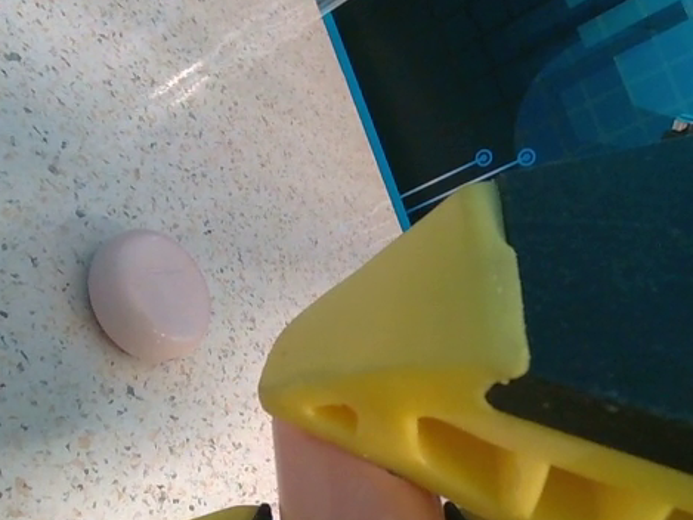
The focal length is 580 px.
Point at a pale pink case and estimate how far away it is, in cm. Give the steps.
Location: (149, 294)
Edge pixels: (124, 234), (173, 357)
Apparent span = √((173 - 124)² + (357 - 234)²) = 132 px
True span ≈ 4.6 cm
Distance from the camera = focal length × true span / apparent span = 580 × 4.6 / 132 = 20.2 cm
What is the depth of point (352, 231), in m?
0.44
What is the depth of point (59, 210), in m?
0.20
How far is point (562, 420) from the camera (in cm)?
4.8
